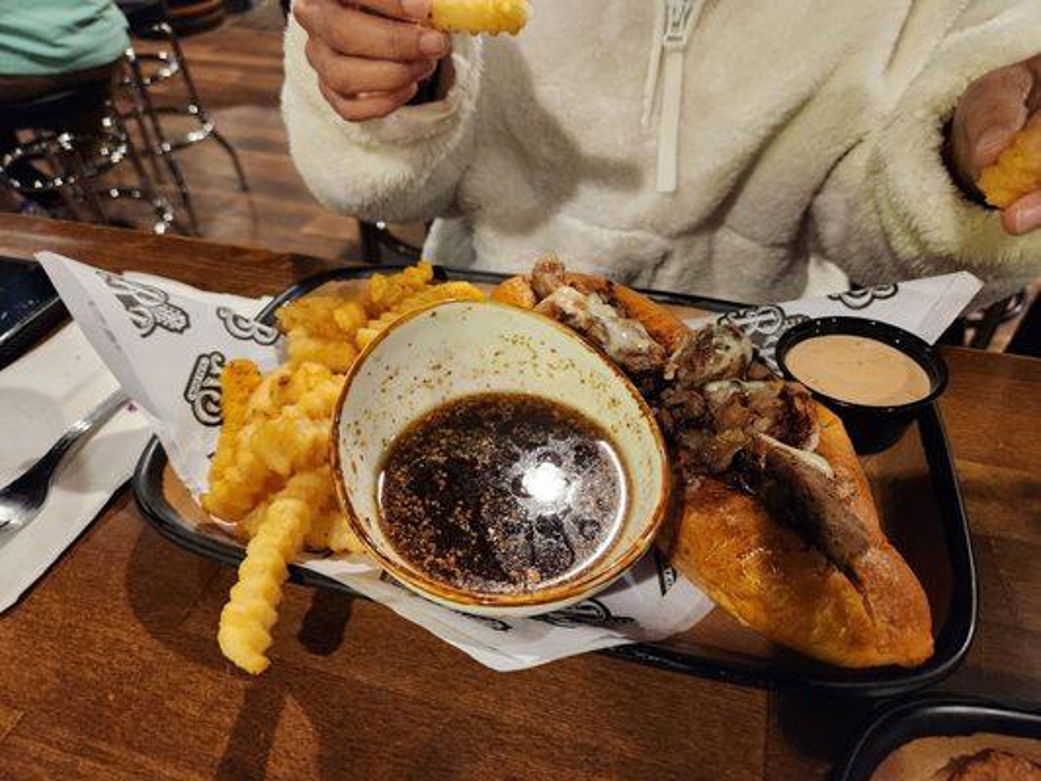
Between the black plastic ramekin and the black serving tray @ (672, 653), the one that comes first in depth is the black serving tray.
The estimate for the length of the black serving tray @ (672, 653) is 286 mm.
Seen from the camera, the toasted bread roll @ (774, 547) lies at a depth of 317 mm.
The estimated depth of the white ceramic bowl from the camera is 380 mm.
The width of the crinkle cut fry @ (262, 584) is 14 mm.
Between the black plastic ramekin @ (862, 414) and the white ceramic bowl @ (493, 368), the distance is 152 mm.
